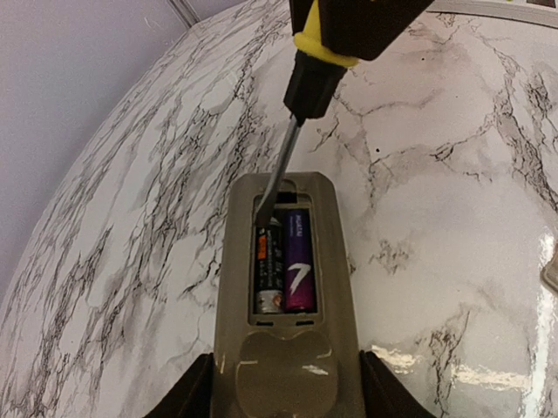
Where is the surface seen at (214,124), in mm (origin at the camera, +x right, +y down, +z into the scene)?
(-61, -79, 244)

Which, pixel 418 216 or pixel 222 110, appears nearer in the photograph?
pixel 418 216

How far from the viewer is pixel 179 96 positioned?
335 mm

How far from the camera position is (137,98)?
1.446 ft

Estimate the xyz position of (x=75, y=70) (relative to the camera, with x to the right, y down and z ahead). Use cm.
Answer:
(-42.2, -29.2, 44.4)

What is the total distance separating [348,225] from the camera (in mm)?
134

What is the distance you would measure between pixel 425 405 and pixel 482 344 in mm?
30

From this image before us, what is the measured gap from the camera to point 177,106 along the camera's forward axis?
31.6cm

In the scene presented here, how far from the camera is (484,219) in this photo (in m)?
0.105

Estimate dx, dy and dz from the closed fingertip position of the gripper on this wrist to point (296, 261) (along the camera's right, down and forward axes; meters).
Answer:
(0.003, -0.037, 0.011)

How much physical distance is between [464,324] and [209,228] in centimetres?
14.4

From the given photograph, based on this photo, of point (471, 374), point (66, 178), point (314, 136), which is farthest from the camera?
point (66, 178)

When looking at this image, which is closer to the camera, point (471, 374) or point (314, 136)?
point (471, 374)

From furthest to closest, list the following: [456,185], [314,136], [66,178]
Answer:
1. [66,178]
2. [314,136]
3. [456,185]

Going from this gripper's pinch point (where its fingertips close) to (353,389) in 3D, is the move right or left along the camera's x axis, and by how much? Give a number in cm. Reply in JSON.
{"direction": "right", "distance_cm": 1.9}

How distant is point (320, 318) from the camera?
90mm

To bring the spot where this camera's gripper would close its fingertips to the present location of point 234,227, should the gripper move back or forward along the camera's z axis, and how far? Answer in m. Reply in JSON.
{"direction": "forward", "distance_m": 0.023}

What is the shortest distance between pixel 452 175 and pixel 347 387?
0.103 m

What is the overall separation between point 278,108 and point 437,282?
167mm

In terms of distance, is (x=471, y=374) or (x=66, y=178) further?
(x=66, y=178)

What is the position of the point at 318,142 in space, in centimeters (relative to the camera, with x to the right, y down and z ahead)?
(2.1, -4.4, 17.3)

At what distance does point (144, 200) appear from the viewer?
23.2cm

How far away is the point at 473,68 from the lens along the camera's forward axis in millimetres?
149

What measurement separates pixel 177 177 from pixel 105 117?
1.468 feet

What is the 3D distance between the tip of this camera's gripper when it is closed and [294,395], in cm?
2.0

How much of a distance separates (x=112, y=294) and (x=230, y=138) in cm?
14.9

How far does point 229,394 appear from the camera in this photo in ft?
0.247
